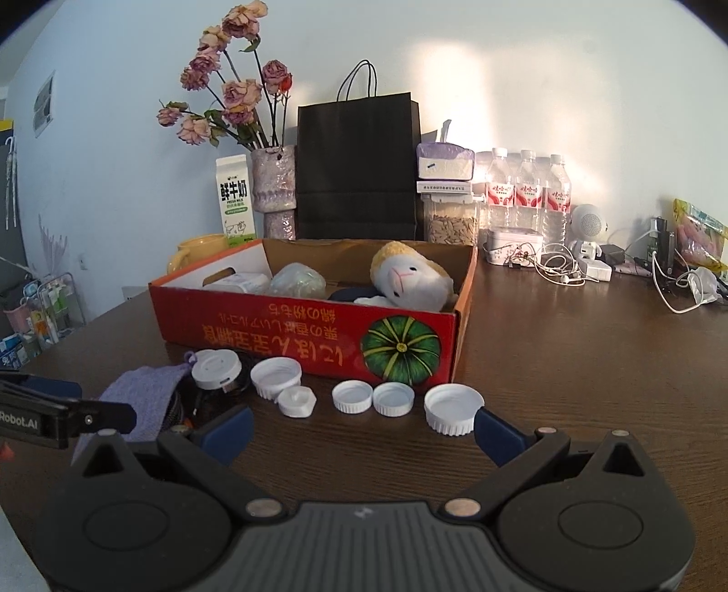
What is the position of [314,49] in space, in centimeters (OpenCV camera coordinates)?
(-12.1, -66.2, 59.6)

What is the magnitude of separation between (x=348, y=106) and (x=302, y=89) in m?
0.188

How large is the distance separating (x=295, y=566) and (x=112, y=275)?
62.18 inches

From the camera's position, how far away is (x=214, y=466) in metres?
0.068

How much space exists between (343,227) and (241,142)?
0.313 meters

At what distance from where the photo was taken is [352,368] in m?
0.261

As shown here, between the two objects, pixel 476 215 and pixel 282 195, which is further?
pixel 282 195

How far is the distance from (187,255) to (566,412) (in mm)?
559

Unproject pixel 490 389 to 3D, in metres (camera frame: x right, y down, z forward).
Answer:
(0.101, 0.049, 0.255)

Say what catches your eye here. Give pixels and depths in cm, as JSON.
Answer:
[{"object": "largest cap", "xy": [453, 408], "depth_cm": 21.6}, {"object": "plush sheep", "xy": [410, 283], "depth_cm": 29.3}]

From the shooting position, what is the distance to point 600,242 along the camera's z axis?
599mm

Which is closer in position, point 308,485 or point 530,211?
point 308,485

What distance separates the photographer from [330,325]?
0.249 metres

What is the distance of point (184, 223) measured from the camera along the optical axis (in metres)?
0.925

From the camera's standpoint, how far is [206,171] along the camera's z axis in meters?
0.827

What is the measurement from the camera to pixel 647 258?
543mm

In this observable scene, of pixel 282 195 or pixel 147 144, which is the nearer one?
pixel 282 195

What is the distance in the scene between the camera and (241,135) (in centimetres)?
62.8
